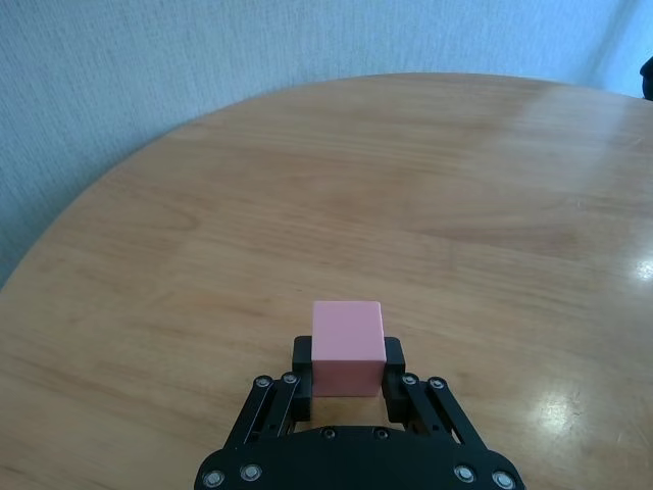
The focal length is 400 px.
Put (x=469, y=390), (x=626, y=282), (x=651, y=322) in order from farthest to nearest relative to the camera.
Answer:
(x=626, y=282) → (x=651, y=322) → (x=469, y=390)

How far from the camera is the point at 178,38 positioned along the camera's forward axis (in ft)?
1.170

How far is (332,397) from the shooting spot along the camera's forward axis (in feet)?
0.584

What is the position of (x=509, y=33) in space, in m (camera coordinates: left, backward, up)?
(-0.367, -0.776, 0.422)

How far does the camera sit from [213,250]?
0.836 feet

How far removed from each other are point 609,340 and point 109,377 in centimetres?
24.4

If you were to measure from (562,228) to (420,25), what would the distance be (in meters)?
0.448

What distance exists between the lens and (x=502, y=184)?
299mm

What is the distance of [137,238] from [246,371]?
0.134 m

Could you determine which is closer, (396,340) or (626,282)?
(396,340)

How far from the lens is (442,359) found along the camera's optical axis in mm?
192

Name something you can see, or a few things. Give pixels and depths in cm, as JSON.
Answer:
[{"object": "block", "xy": [346, 344], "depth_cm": 16.1}]

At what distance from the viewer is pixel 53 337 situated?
208 mm

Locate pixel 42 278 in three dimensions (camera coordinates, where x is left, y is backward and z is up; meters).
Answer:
(0.170, -0.242, -0.018)

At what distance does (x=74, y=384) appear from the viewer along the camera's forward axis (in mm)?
188

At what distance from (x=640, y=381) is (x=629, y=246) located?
100 millimetres

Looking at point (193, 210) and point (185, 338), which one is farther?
point (193, 210)

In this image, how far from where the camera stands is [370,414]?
0.564ft
